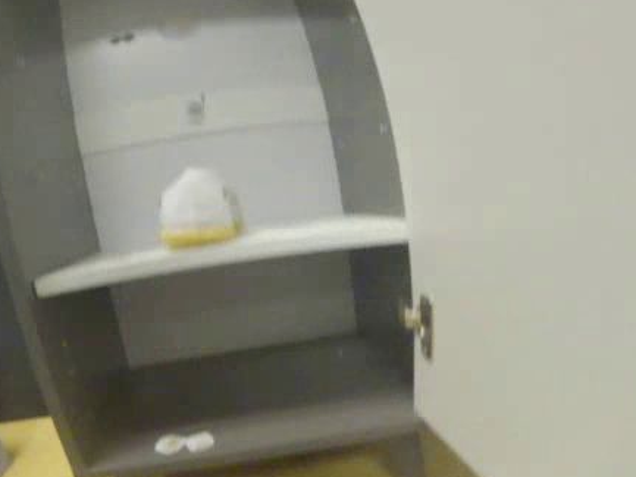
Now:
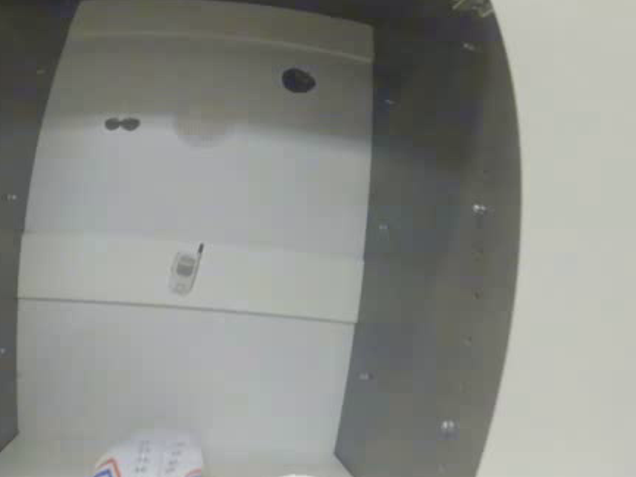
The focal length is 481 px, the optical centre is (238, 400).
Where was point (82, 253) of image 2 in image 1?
[121, 120]
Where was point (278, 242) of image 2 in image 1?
[256, 85]
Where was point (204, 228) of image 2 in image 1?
[201, 87]
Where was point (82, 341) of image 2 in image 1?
[137, 176]
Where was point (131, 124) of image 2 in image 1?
[128, 37]
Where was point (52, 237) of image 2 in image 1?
[95, 115]
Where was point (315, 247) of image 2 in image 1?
[283, 83]
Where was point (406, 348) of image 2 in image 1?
[354, 115]
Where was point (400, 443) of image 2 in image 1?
[370, 170]
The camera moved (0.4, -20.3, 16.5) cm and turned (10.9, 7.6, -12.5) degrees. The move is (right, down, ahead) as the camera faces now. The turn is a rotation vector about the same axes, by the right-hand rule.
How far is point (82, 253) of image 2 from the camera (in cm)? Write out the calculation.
In image 1: (121, 120)
Lens distortion: too large to triangulate
Depth ≈ 44.5 cm
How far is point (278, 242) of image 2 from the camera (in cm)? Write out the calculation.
In image 1: (256, 85)
Lens distortion: too large to triangulate
Depth ≈ 46.2 cm
